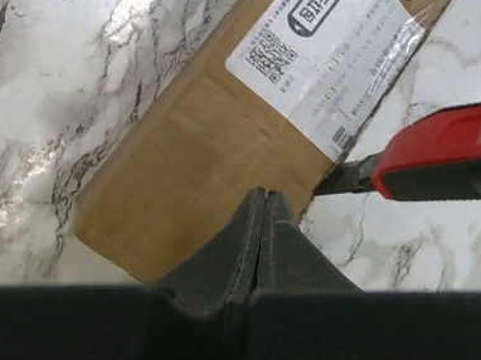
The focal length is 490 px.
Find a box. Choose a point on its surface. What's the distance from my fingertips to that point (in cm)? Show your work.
Where the fingertips would meet: pixel (266, 201), depth ~ 14.9 cm
Box: pixel (305, 57), depth ~ 20.0 cm
Ahead = object depth - fingertip depth = 20.0 - 14.9 = 5.1 cm
Right of the fingertips ~ 1.3 cm
Down from the fingertips ~ -5.2 cm
Straight-line distance = sqrt(ahead**2 + right**2 + down**2) = sqrt(5.1**2 + 1.3**2 + (-5.2)**2) = 7.4 cm
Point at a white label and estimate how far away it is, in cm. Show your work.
Location: (328, 48)
Edges: (276, 0), (385, 89)
Span in the image = sqrt((385 - 276)**2 + (89 - 0)**2) = 141 px
Physical span ~ 6.0 cm
Depth = focal length * physical span / span in the image = 490 * 6.0 / 141 = 20.9 cm
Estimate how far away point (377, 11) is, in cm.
21.1
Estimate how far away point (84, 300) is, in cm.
3.3
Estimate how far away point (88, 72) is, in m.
0.24
